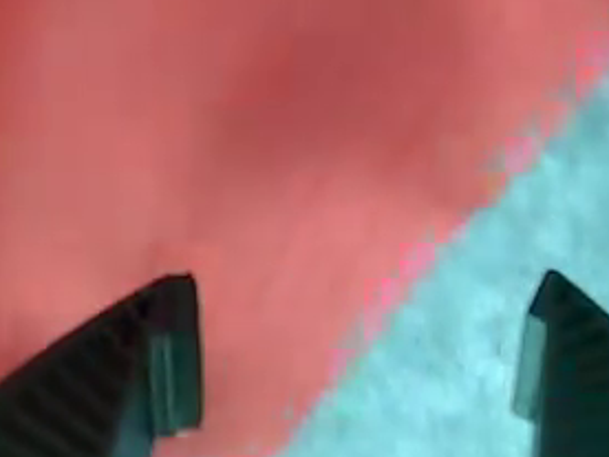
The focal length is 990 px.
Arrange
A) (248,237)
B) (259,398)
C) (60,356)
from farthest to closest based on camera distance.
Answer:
(259,398), (248,237), (60,356)

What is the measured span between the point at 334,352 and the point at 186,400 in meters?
0.04

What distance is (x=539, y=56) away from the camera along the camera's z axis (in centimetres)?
13.0

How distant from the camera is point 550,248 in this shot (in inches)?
5.94

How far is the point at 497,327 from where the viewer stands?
0.527 ft

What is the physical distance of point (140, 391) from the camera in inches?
4.55

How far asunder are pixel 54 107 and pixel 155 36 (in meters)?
0.02

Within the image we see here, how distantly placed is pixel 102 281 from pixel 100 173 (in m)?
0.02

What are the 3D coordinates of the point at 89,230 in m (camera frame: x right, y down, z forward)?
(-0.030, 0.000, 0.139)

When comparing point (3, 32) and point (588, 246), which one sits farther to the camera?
point (588, 246)

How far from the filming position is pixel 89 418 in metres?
0.11

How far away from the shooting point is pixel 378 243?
0.480ft

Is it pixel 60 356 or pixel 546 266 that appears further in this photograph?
pixel 546 266

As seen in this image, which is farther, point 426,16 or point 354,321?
point 354,321

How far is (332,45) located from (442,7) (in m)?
0.01

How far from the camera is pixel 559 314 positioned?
0.405 feet

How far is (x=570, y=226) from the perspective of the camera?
0.487 feet

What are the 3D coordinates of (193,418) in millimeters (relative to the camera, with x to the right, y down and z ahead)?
(-14, 24, 127)

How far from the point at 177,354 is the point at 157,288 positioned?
0.049 ft

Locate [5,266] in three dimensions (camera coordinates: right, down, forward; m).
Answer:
(-0.042, 0.005, 0.141)

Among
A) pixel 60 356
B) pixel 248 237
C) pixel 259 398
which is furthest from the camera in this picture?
pixel 259 398

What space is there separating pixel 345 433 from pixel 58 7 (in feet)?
0.29

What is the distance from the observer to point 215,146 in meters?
0.13
